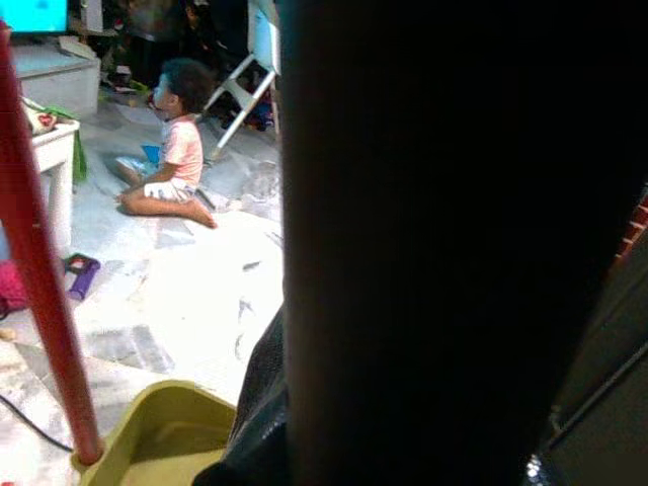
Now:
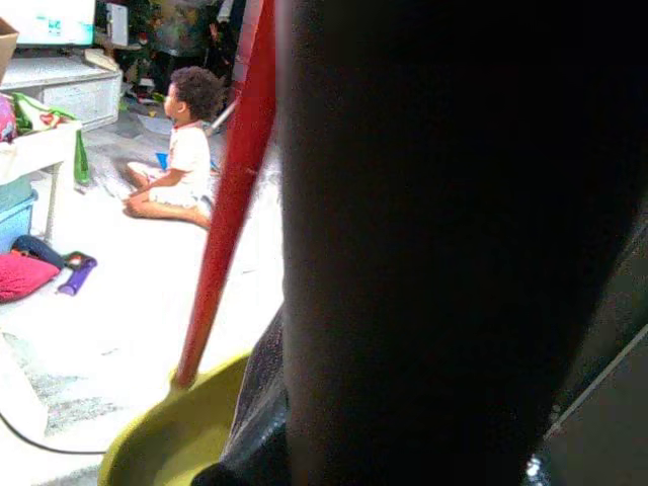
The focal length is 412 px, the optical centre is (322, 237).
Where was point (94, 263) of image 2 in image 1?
[97, 266]
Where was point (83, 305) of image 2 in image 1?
[92, 309]
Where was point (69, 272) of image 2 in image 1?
[73, 276]
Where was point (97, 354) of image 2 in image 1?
[115, 359]
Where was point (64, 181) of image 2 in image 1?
[63, 183]
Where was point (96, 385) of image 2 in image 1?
[119, 390]
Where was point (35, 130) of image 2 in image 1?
[35, 132]
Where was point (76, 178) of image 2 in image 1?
[74, 179]
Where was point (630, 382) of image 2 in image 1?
out of view
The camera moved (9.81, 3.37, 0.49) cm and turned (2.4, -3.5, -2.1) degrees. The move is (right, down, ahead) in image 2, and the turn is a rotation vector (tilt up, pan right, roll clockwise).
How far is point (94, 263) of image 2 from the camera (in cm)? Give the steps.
Match in image 1: (97, 266)
Lens distortion: small
With the camera's turn undone = (97, 266) rotated by (-2.4, 3.5, 2.1) degrees = (127, 275)
Disparity in x = 127 - 94 = 33 px
Pixels from centre = 127 - 322 = -195 px
Depth = (focal length * move right - pixels from centre * move ahead) / disparity = (412 * 9.81 - (-195) * 0.49) / 33 = (4041.72 - (-95.55)) / 33 = 4137.27 / 33 = 125.4 cm
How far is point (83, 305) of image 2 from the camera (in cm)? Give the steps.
Match in image 1: (92, 309)
Lens distortion: small
With the camera's turn undone = (92, 309) rotated by (-2.4, 3.5, 2.1) degrees = (120, 317)
Disparity in x = 120 - 83 = 37 px
Pixels from centre = 120 - 322 = -202 px
Depth = (focal length * move right - pixels from centre * move ahead) / disparity = (412 * 9.81 - (-202) * 0.49) / 37 = (4041.72 - (-98.98)) / 37 = 4140.7 / 37 = 111.9 cm
